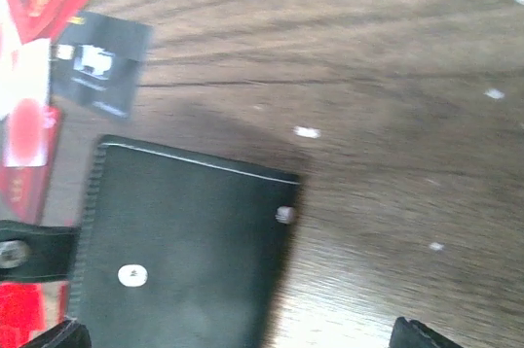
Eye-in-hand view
Q: Measuring in pixels up from the bottom edge of the photo, is the red credit card at (22, 185) at a lesser height than the dark card at (100, 52)?
A: yes
Q: If the camera were rotated 180 degrees about its viewing axis, would the dark card at (100, 52) appear to the left of the gripper?
A: no
Q: Of the two upright gridlines in a rule-of-thirds overlay, which one, right or left, is more distant from the red credit card at (22, 185)?
A: right
